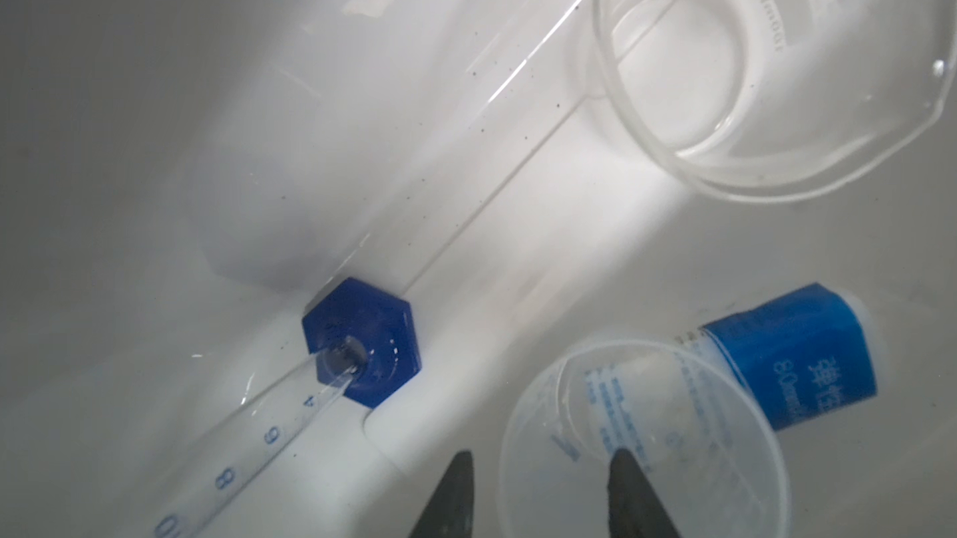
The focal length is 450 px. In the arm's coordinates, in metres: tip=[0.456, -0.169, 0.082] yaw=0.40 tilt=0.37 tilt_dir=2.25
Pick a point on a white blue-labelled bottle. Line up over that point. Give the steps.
White blue-labelled bottle: pixel (799, 355)
Where the gripper would land: (554, 358)
Offset right in the image: about 0.067 m
Offset up in the image: about 0.015 m
Image right, in the arm's axes = (cos(yaw), sin(yaw)) = (cos(0.40), sin(0.40)) = (0.921, 0.389)
Image up, in the arm's axes = (-sin(yaw), cos(yaw)) = (-0.389, 0.921)
Move = offset right * image right + offset up * image up = 0.067 * (0.921, 0.389) + 0.015 * (-0.389, 0.921) = (0.056, 0.040) m
New position = tip + move = (0.456, -0.169) + (0.056, 0.040) = (0.512, -0.129) m
Length of the move = sqrt(0.056^2 + 0.040^2) = 0.069 m
Already lined up (within 0.02 m)? 0.069 >= 0.02, so no
